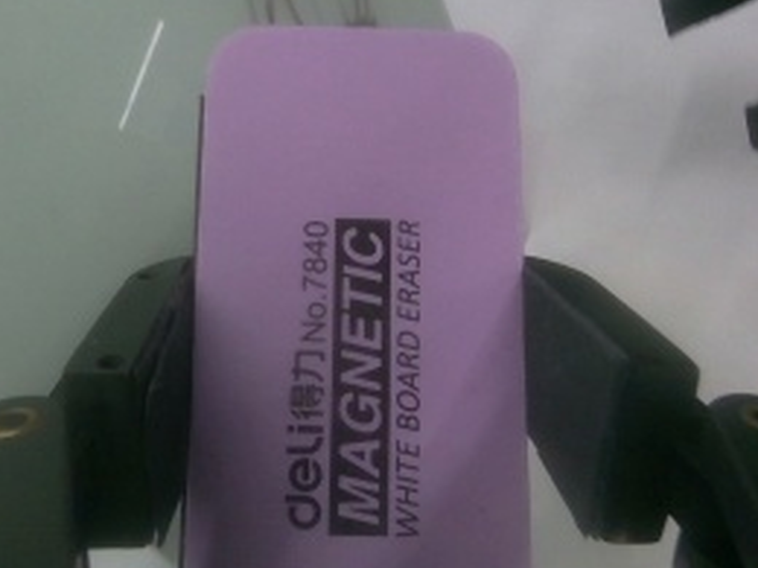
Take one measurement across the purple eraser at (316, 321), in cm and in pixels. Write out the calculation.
True span ≈ 4.3 cm
Edge pixels: (196, 321), (520, 321)
Apparent span = 520 − 196 = 324 px
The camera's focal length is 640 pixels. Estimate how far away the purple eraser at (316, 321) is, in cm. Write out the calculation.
Distance = focal length × true span ÷ apparent span = 640 × 4.3 ÷ 324 = 8.5 cm
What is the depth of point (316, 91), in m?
0.088
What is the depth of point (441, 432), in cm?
8.1
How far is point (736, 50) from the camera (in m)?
0.373
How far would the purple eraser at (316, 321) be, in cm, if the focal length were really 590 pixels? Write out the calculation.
Distance = focal length × true span ÷ apparent span = 590 × 4.3 ÷ 324 = 7.8 cm
